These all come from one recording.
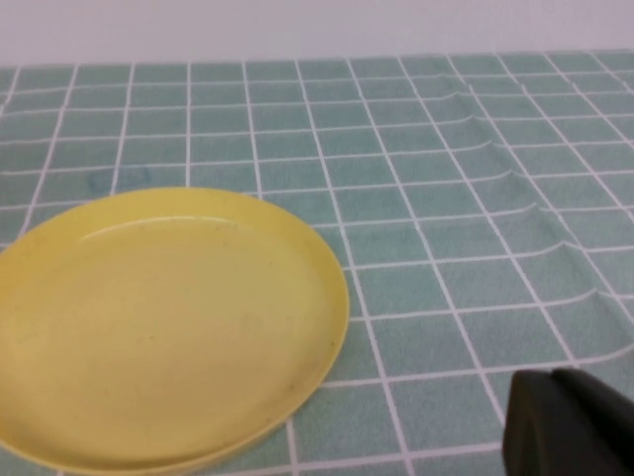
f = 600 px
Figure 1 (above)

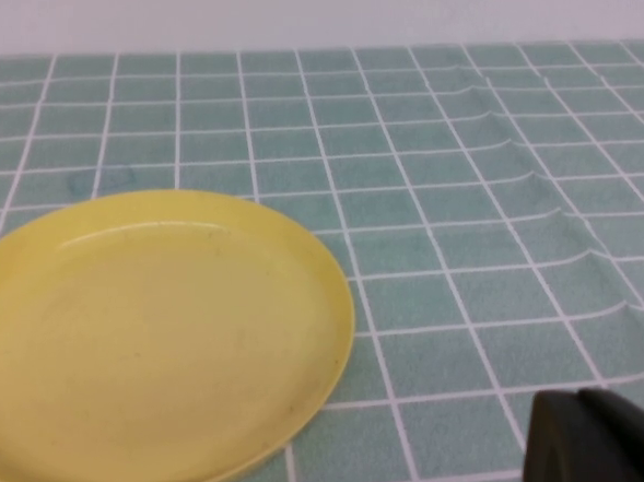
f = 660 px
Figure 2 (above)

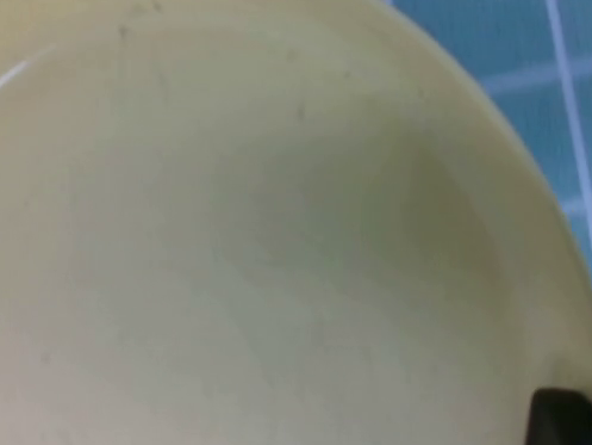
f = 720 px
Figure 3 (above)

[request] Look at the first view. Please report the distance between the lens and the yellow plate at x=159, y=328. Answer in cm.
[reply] Approximately 29.6 cm.
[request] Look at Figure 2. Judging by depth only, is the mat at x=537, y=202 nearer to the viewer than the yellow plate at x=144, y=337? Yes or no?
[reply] No.
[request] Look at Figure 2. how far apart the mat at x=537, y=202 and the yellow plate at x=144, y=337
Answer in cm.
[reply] Approximately 23.7 cm.
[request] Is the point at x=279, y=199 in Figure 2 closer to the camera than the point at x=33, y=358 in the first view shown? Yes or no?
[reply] No.
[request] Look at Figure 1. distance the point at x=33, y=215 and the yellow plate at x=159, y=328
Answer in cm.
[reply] Approximately 12.1 cm.
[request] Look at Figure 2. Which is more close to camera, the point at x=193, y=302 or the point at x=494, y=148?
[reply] The point at x=193, y=302.
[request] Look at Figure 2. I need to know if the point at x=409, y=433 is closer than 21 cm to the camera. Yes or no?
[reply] No.
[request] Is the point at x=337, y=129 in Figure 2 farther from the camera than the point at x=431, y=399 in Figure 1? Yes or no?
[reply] Yes.
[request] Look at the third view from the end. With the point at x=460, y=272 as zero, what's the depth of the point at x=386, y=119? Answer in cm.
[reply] Approximately 12.0 cm.
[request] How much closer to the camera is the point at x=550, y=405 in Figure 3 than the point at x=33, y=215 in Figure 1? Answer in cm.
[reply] 24.8 cm.
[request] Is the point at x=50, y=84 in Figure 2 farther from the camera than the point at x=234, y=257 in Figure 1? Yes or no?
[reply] Yes.
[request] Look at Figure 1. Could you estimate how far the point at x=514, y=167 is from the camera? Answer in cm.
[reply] Approximately 41.6 cm.
